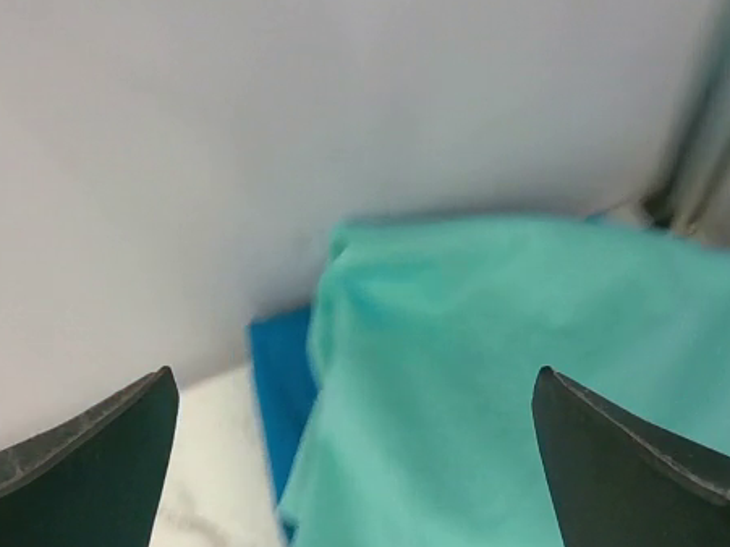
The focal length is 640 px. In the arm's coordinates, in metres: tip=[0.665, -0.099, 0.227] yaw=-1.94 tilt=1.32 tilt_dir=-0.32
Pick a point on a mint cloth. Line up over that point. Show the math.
Mint cloth: at (416, 500)
Going straight down, the gripper lands at: (420, 488)
Gap right in the picture ≈ -0.002 m
Gap up in the picture ≈ -0.005 m
Picture right, in the arm's axes = (cos(yaw), sin(yaw)) = (cos(-1.94), sin(-1.94)) = (-0.361, -0.933)
Picture up, in the arm's axes = (-sin(yaw), cos(yaw)) = (0.933, -0.361)
Move = gap right × picture right + gap up × picture up = -0.002 × (-0.361, -0.933) + (-0.005) × (0.933, -0.361) = (-0.004, 0.004) m
Goal = tip + move = (0.665, -0.099) + (-0.004, 0.004) = (0.661, -0.095) m
Length of the move = √((-0.004)² + 0.004²) = 0.006 m
Lined up to begin with (within 0.02 m)? 0.006 < 0.02, so yes
